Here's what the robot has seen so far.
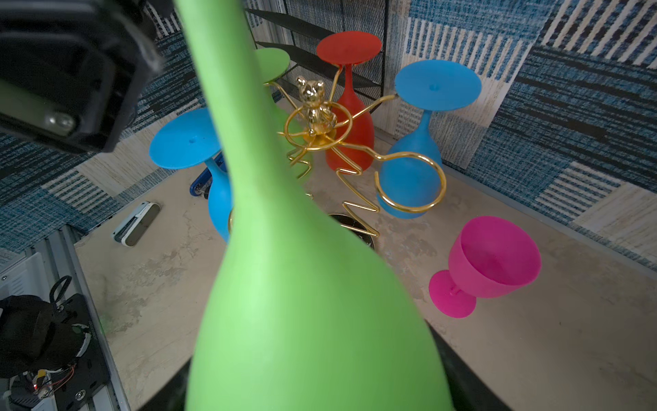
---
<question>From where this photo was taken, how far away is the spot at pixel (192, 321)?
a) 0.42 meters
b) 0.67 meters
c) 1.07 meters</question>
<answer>a)</answer>
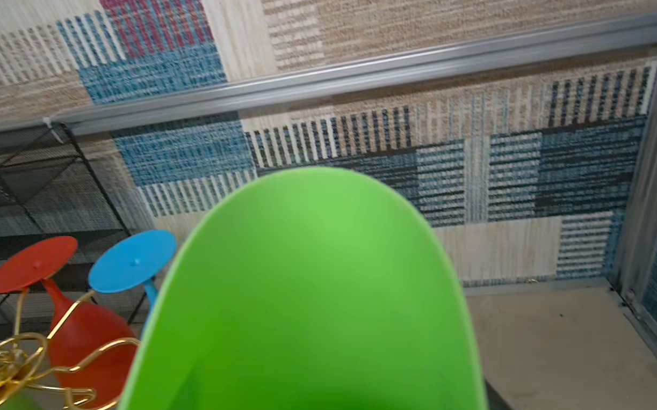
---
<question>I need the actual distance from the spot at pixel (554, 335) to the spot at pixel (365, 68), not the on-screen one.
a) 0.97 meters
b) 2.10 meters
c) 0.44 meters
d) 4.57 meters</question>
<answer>c)</answer>
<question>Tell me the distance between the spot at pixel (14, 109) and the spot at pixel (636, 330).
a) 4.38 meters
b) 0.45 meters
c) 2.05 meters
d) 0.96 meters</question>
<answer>d)</answer>
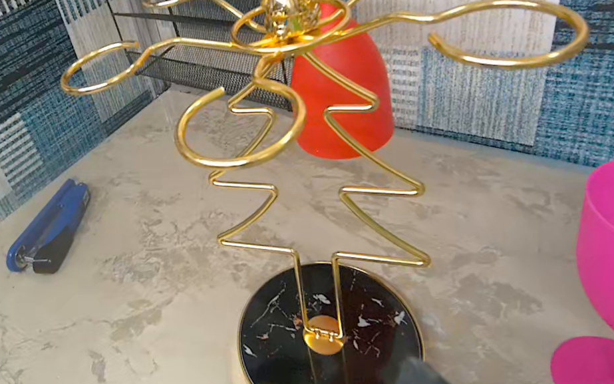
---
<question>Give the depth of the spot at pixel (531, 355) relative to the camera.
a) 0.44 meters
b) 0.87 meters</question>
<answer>a)</answer>
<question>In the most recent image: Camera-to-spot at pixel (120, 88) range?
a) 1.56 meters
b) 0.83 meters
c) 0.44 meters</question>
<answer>b)</answer>
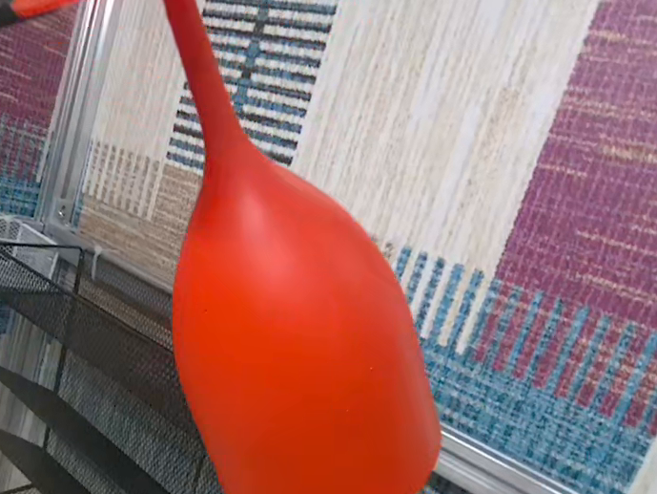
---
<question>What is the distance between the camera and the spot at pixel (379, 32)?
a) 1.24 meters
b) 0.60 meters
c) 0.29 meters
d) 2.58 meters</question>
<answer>b)</answer>
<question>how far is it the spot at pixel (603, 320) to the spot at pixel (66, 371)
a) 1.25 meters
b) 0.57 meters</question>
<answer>b)</answer>
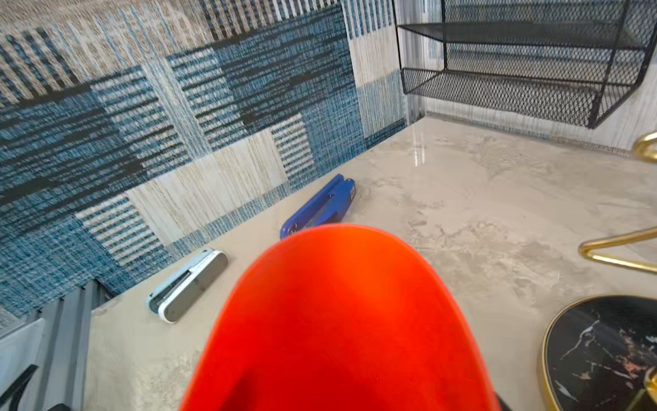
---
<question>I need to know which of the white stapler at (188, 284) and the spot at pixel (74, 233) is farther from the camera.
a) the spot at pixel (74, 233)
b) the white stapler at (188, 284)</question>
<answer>a)</answer>
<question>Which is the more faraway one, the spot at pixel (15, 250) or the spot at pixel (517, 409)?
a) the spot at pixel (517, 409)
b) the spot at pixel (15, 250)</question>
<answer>b)</answer>
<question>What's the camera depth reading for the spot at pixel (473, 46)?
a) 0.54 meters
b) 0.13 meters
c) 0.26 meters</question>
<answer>a)</answer>
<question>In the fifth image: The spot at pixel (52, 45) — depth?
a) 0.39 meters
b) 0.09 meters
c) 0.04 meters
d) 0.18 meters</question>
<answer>a)</answer>
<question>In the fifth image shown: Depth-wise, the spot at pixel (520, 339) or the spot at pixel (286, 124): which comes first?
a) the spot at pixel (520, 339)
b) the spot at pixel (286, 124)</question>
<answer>a)</answer>
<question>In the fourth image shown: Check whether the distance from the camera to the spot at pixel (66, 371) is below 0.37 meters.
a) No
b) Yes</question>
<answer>a)</answer>
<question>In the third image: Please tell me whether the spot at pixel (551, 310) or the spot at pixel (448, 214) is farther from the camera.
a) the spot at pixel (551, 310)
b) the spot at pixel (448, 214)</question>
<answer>b)</answer>
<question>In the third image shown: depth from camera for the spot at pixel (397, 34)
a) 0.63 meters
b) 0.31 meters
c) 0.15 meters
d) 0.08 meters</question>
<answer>a)</answer>
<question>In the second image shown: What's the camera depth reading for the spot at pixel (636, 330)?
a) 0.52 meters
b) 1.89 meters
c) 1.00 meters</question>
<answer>a)</answer>
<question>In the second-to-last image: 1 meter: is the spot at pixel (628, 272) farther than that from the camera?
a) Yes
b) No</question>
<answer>b)</answer>
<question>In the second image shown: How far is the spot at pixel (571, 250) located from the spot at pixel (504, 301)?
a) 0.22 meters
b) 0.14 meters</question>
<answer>b)</answer>
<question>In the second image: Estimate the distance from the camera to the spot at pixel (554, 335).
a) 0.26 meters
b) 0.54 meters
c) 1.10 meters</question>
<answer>b)</answer>
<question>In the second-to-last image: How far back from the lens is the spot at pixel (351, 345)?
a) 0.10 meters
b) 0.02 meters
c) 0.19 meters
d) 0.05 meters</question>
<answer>c)</answer>
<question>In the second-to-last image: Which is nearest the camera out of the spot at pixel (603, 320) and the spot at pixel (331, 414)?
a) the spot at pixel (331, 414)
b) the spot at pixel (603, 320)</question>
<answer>a)</answer>
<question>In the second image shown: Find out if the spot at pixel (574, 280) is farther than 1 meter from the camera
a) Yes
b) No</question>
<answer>b)</answer>
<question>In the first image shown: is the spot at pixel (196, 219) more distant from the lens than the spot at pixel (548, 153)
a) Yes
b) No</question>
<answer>a)</answer>
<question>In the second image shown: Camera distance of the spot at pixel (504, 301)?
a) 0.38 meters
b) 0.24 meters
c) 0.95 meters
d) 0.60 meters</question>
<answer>d)</answer>
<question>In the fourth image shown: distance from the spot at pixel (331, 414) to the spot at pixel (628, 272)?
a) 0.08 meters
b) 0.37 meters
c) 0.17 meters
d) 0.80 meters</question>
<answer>b)</answer>
